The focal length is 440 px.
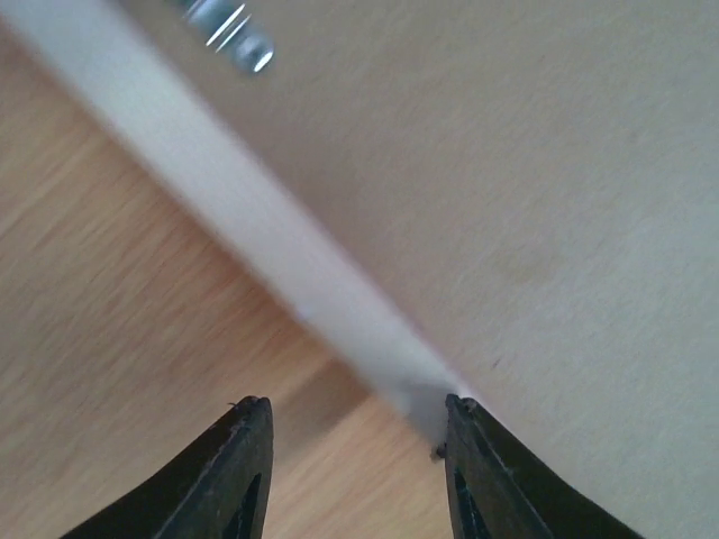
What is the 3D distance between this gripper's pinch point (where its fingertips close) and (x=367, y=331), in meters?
0.022

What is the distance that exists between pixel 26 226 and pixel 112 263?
2.0cm

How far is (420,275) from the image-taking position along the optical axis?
10.7 cm

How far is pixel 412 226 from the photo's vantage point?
0.105 meters

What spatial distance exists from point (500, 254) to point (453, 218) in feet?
0.051

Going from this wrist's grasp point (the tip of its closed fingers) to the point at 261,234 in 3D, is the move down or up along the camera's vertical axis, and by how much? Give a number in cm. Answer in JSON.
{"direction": "up", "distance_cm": 4.1}

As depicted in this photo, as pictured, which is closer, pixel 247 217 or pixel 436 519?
pixel 247 217

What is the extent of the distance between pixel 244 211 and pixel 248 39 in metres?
0.037

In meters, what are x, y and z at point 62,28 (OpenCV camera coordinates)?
(-0.060, -0.049, 0.089)

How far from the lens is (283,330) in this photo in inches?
4.36

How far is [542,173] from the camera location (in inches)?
4.20

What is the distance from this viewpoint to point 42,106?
0.095 meters

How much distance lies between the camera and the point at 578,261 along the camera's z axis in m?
0.113

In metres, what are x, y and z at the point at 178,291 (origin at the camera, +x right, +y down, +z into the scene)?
(-0.043, 0.006, 0.106)

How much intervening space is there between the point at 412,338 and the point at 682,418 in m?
0.085

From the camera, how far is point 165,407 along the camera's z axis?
0.111 metres

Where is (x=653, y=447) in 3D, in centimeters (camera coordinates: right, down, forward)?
(8.6, 5.3, 12.6)

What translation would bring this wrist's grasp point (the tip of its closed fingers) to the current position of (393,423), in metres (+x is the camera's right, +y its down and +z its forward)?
(0.010, 0.009, 0.023)

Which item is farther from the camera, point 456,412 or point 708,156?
point 708,156

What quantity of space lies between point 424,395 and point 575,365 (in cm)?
4.3

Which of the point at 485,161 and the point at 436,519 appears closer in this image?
the point at 485,161

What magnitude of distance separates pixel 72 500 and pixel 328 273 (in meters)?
0.090

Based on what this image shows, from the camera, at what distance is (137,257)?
104mm

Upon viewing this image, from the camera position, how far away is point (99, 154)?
0.098m

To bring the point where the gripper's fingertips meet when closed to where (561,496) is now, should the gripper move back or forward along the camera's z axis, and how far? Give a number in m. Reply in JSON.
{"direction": "back", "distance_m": 0.038}
